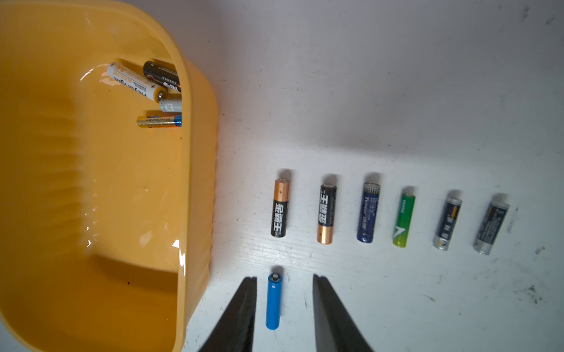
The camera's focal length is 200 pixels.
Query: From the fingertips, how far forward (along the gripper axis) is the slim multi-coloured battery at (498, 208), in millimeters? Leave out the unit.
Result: 68
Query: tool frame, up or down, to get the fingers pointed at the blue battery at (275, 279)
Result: down
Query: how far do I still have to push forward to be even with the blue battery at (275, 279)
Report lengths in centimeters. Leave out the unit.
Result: 6.4
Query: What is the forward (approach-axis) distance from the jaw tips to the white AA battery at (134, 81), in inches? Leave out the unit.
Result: 4.7
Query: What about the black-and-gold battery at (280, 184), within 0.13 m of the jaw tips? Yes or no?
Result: yes
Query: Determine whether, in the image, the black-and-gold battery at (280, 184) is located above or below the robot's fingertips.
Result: above
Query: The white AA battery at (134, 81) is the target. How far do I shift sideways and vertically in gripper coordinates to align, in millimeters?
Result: 126 left / 79 up
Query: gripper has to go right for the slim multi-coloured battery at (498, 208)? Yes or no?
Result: yes
